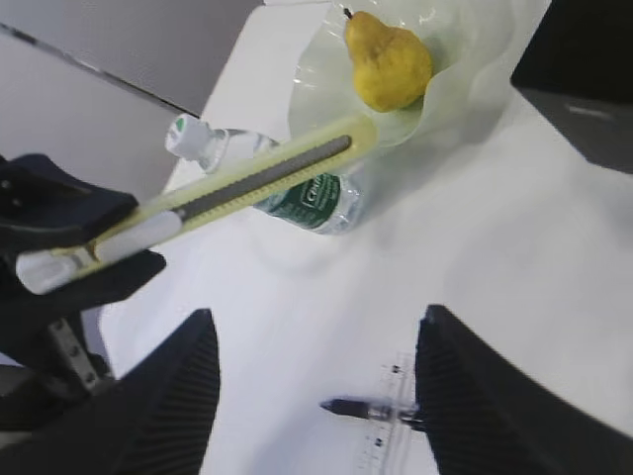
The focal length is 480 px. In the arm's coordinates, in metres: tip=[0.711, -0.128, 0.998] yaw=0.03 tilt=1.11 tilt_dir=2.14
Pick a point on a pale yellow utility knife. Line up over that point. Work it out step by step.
Pale yellow utility knife: at (248, 182)
Going straight down, the gripper lands at: (603, 389)
Offset right in the picture ≈ -0.038 m
Offset up in the picture ≈ 0.058 m
Picture right, in the arm's axes = (cos(yaw), sin(yaw)) = (cos(0.03), sin(0.03)) = (1.000, 0.030)
Picture up, in the arm's axes = (-sin(yaw), cos(yaw)) = (-0.030, 1.000)
Move = offset right · picture right + offset up · picture up = -0.038 · (1.000, 0.030) + 0.058 · (-0.030, 1.000) = (-0.040, 0.057) m
Goal = tip + move = (0.711, -0.128) + (-0.040, 0.057) = (0.671, -0.071) m
Length of the move = √((-0.040)² + 0.057²) = 0.070 m
Lined up already (within 0.02 m)? 0.070 ≥ 0.02, so no
